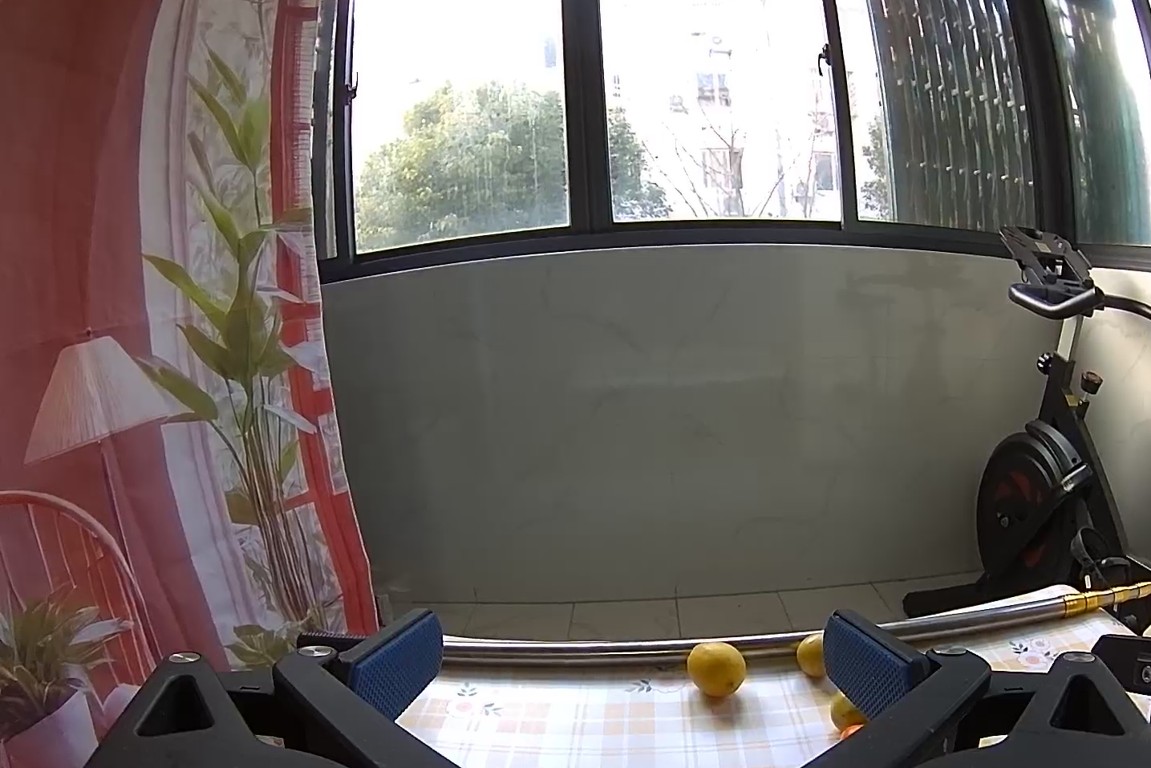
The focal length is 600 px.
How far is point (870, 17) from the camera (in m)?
1.358
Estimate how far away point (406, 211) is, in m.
1.566
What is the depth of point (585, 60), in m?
1.413
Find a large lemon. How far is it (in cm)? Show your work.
Position in the image: (715, 664)
Opposite edges: (687, 670), (745, 670)
Size in the image = 745 - 687 = 58 px
Real size ≈ 5.7 cm
Depth = focal length × real size / size in the image = 600 × 5.7 / 58 = 59.0 cm
